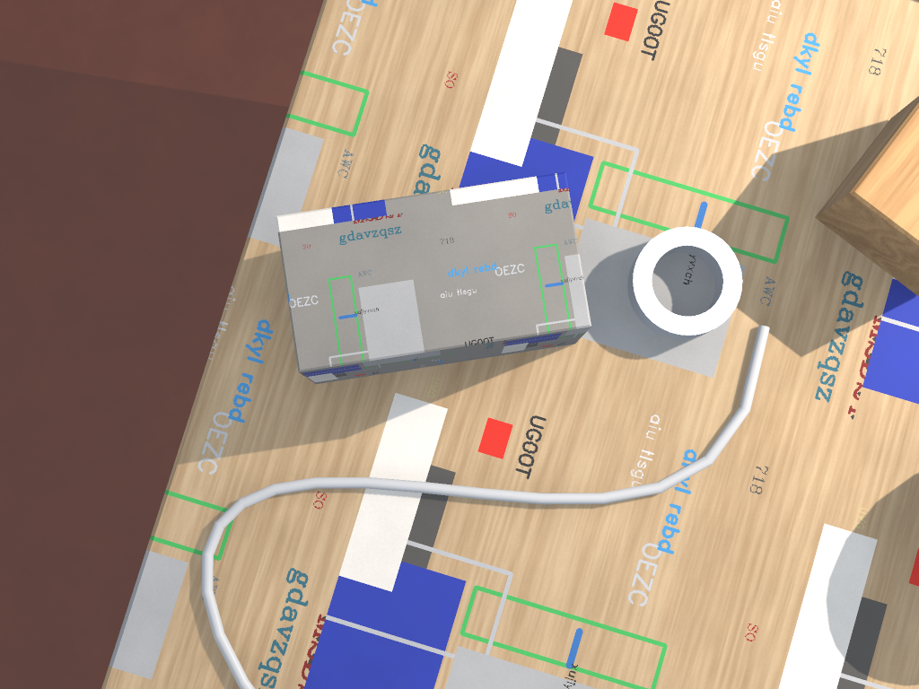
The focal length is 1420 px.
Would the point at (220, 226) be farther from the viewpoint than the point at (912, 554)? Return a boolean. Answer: True
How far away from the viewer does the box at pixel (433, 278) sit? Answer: 57 centimeters.
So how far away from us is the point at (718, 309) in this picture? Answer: 63 centimeters.
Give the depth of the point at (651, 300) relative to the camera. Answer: 63 centimeters.
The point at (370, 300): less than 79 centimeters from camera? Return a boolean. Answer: True
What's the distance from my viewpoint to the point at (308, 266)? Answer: 57 centimeters.
